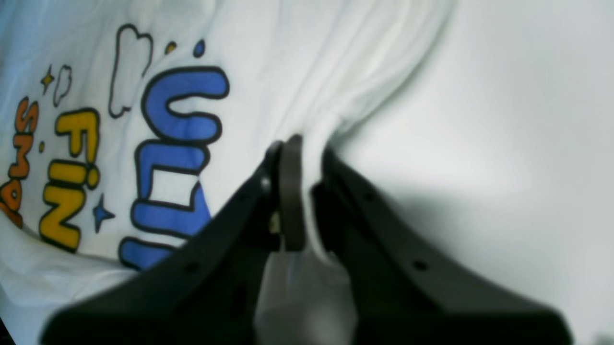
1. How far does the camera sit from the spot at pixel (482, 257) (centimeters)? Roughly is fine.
11 centimeters
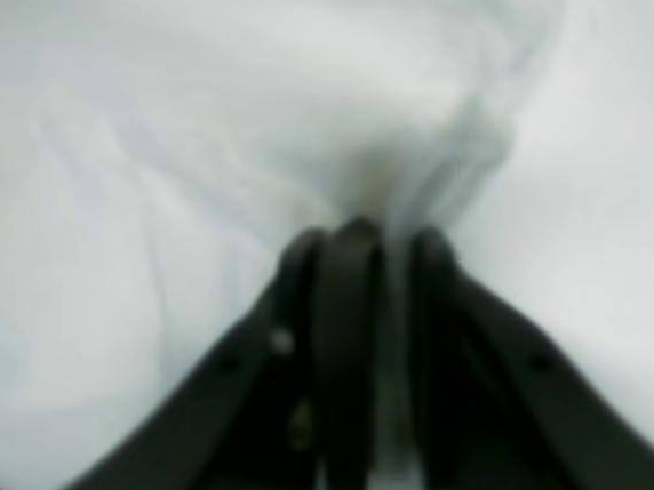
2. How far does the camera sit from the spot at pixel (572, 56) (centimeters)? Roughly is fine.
12 centimeters
